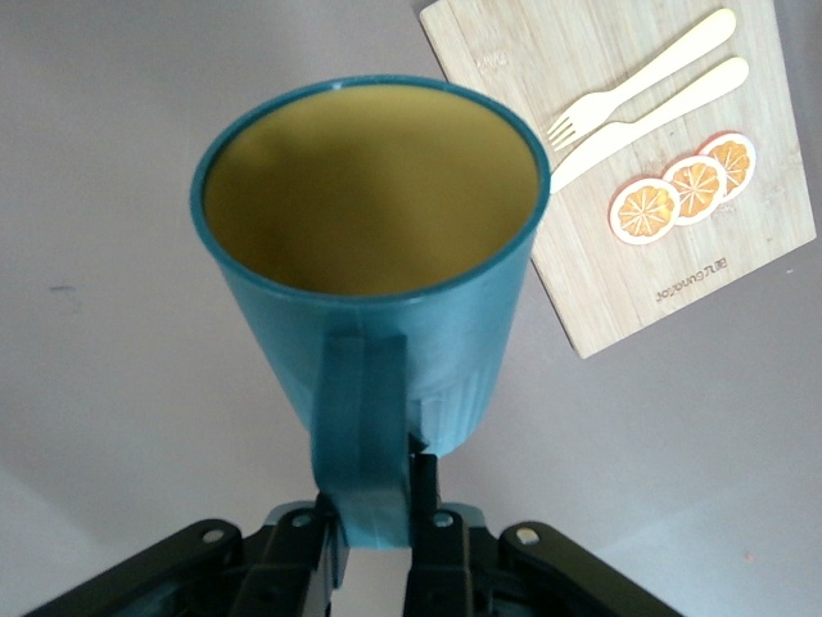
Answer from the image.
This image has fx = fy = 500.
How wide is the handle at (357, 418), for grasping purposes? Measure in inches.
It's about 0.7 in across.
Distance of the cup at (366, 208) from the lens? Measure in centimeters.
The depth is 16.2 cm.
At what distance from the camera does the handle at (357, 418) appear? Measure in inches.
It's about 3.6 in away.
